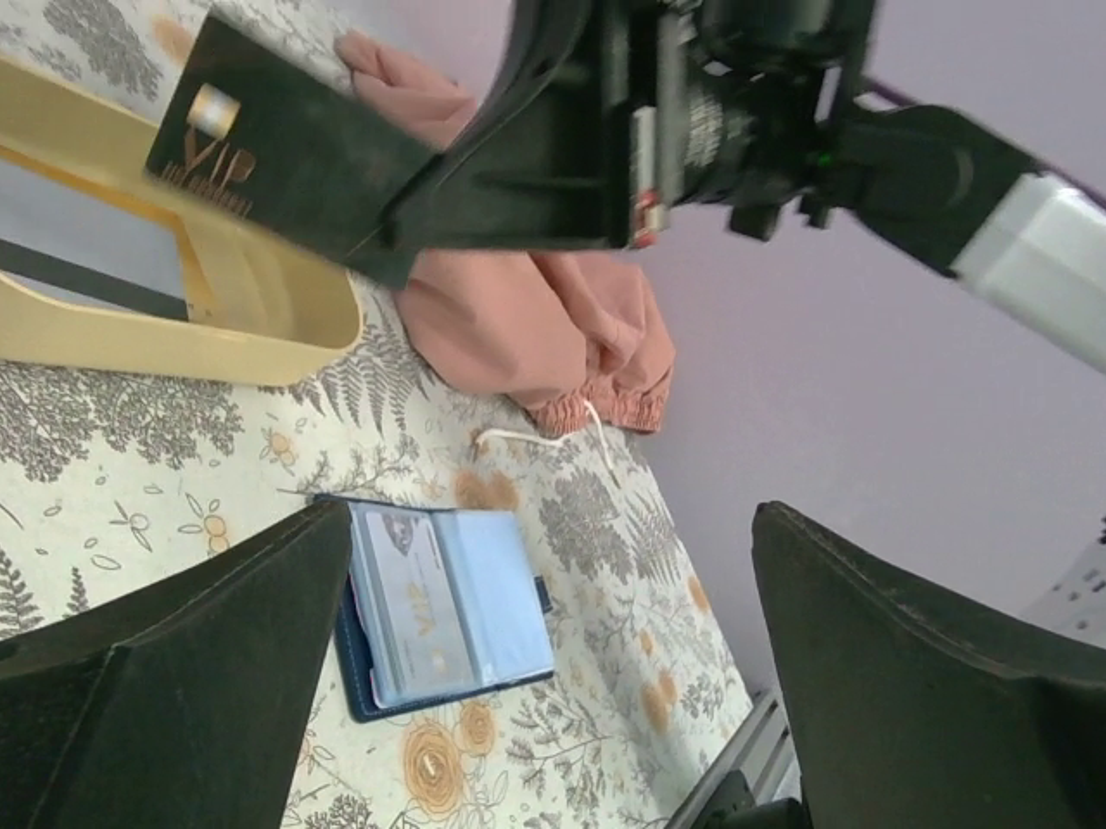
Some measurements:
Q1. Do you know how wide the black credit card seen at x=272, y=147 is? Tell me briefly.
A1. About 1.9 in, judging by the image.

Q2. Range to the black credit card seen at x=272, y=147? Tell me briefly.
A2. That's 8.7 in.

